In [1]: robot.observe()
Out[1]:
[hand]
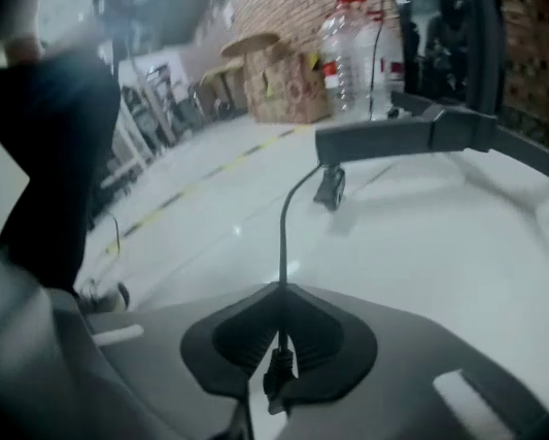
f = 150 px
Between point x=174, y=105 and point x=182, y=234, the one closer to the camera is point x=182, y=234.
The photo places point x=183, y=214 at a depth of 37.8 centimeters.
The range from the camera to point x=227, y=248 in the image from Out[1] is 24.6 centimeters.
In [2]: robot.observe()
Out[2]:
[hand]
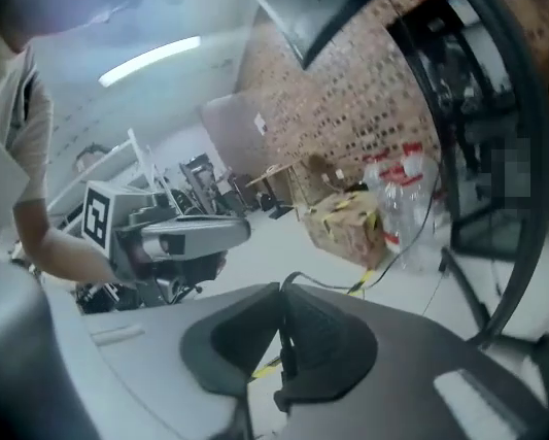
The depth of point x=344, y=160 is 128.5 centimeters.
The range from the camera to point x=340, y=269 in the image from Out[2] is 88.7 centimeters.
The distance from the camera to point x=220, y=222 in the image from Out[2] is 14.3 centimeters.
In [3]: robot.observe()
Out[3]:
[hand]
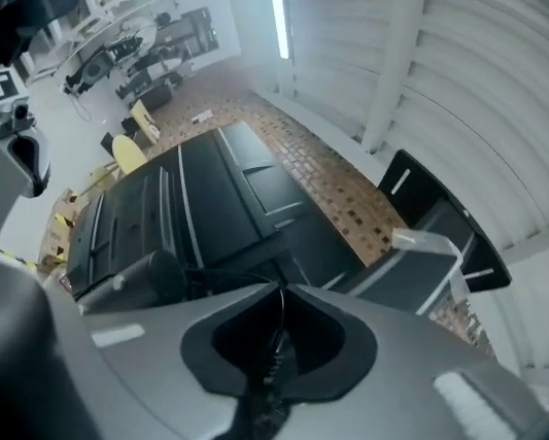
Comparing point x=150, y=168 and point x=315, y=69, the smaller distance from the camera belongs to point x=150, y=168.
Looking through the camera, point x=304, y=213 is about 27.7 centimeters away.
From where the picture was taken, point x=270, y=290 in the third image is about 9.8 centimeters away.
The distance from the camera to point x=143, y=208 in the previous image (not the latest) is 15.3 centimeters.
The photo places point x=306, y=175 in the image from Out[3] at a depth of 114.0 centimeters.
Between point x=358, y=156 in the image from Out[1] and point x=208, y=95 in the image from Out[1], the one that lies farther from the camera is point x=208, y=95 in the image from Out[1].
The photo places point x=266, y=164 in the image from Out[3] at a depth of 34.8 centimeters.
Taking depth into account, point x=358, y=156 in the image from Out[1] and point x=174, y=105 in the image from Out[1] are 414.7 centimeters apart.
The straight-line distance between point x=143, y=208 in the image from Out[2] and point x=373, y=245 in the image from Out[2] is 86.8 centimeters.
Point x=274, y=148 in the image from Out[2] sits 226.0 centimeters from the camera.
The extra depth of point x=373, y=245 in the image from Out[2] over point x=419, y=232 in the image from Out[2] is 19.5 centimeters.
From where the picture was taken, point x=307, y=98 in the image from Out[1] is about 54.5 centimeters away.
